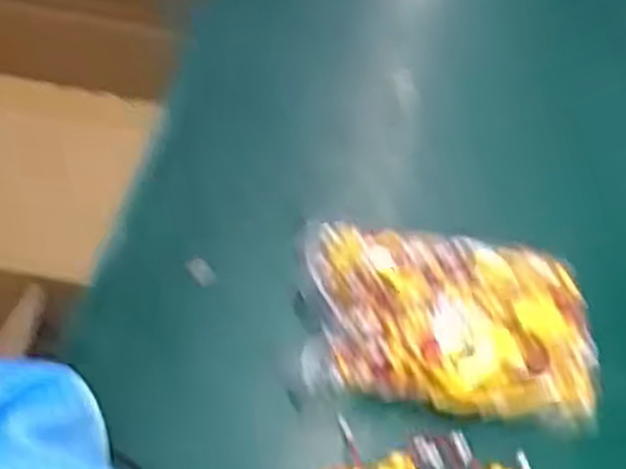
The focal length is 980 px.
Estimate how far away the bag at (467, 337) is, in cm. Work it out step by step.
Opposite edges: (299, 295), (590, 329)
Actual size ≈ 15.1 cm
Size in the image = √((590 - 299)² + (329 - 295)²) = 293 px
Distance from the camera = focal length × actual size / size in the image = 980 × 15.1 / 293 = 50.5 cm
